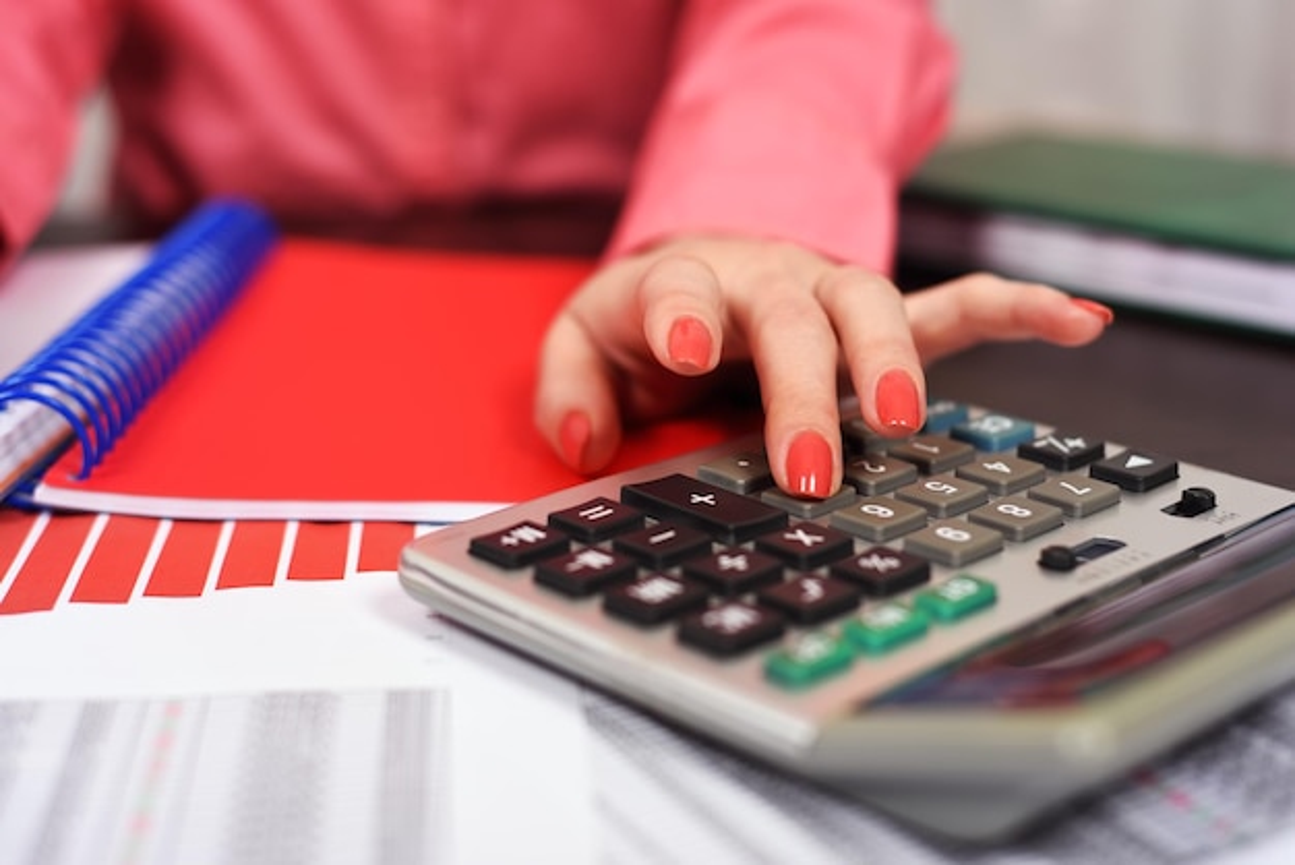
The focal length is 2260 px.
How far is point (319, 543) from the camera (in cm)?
45.8
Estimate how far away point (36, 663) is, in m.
0.410
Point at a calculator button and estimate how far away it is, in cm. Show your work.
Position in the image: (704, 508)
Opposite edges: (621, 489), (785, 524)
Apparent size = √((785 - 621)² + (524 - 489)²) = 168 px
Physical size ≈ 3.1 cm
Depth = focal length × physical size / apparent size = 2260 × 3.1 / 168 = 41.7 cm
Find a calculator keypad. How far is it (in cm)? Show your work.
Position in the image: (830, 545)
Opposite edges: (470, 551), (1171, 476)
Apparent size = √((1171 - 470)² + (551 - 476)²) = 705 px
Physical size ≈ 12.8 cm
Depth = focal length × physical size / apparent size = 2260 × 12.8 / 705 = 41.0 cm
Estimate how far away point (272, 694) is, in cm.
39.8
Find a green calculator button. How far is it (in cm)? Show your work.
Position in the image: (884, 628)
Opposite edges: (845, 634), (925, 619)
Apparent size = √((925 - 845)² + (634 - 619)²) = 81 px
Physical size ≈ 1.4 cm
Depth = focal length × physical size / apparent size = 2260 × 1.4 / 81 = 39.1 cm
